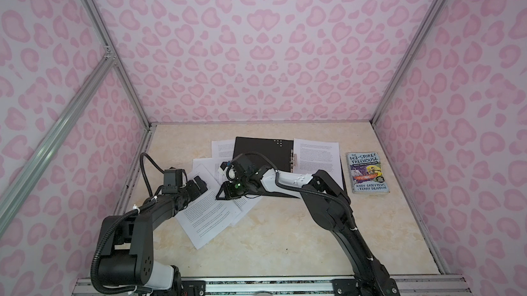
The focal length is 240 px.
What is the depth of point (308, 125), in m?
1.23
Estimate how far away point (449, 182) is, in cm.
83.5
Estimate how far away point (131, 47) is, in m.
0.95
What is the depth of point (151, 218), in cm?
48.6
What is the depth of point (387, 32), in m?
0.92
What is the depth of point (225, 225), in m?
0.89
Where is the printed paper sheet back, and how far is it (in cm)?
(220, 149), 112.9 cm
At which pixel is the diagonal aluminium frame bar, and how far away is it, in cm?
(74, 107), 73.2 cm
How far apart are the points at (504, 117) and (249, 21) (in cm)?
83.3
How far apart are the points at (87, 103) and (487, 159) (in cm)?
125.1
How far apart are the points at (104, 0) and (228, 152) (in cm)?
73.2
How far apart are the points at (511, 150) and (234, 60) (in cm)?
92.6
